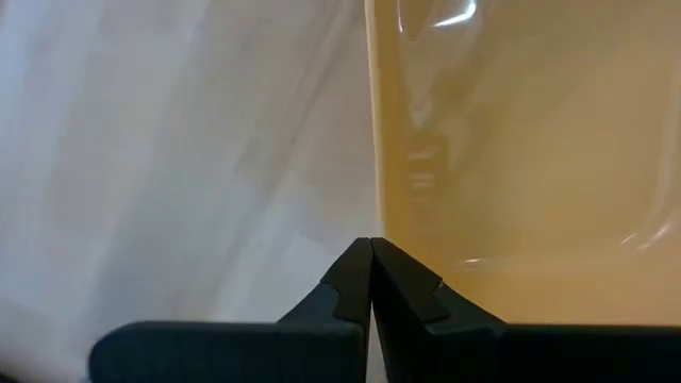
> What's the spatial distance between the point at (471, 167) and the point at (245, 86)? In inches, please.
around 5.0 inches
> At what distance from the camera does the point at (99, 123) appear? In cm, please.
around 18.0 centimetres
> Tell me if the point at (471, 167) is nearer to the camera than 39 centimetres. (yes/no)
yes
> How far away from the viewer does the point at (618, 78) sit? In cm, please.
around 17.3 centimetres
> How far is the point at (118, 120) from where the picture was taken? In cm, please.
around 18.0 centimetres
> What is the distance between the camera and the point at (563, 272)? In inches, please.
around 7.7 inches
